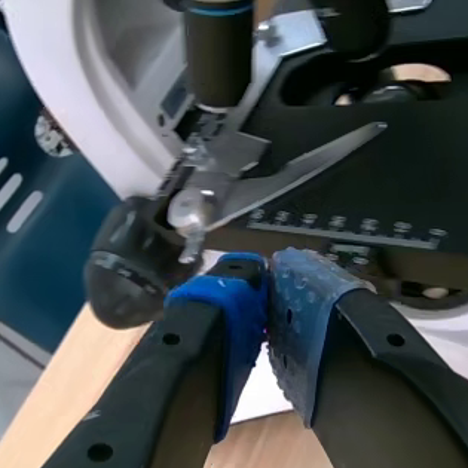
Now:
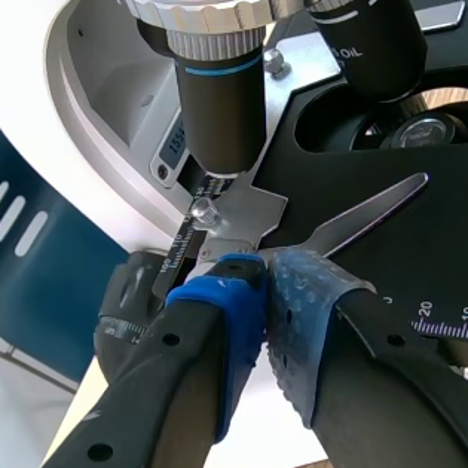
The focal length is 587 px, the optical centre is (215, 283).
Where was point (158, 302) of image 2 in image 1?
[146, 239]
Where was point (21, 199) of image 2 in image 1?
[18, 177]
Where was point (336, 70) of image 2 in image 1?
[320, 40]
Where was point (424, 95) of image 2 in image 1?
[392, 67]
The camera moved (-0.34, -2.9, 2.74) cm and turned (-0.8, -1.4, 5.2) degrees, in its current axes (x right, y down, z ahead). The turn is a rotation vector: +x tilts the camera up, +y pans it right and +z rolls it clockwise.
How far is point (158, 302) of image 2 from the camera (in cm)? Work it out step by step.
In image 1: (146, 239)
Lens distortion: small
Corrected for the turn = (146, 239) rotated by (0.8, 1.4, -5.2) degrees = (156, 237)
Parallax in y = 237 − 302 = -65 px
Pixels from centre = 237 − 283 = -46 px
Depth = (focal length × move down − pixels from centre × move ahead) / parallax = (587 × (-2.9) − (-46) × 2.74) / (-65) = (-1702.3 − (-126.04)) / (-65) = -1576.26 / (-65) = 24.3 cm
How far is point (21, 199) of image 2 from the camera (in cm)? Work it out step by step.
In image 1: (18, 177)
Lens distortion: small
Corrected for the turn = (18, 177) rotated by (0.8, 1.4, -5.2) degrees = (24, 187)
Parallax in y = 187 − 199 = -12 px
Pixels from centre = 187 − 283 = -96 px
Depth = (focal length × move down − pixels from centre × move ahead) / parallax = (587 × (-2.9) − (-96) × 2.74) / (-12) = (-1702.3 − (-263.04)) / (-12) = -1439.26 / (-12) = 119.9 cm
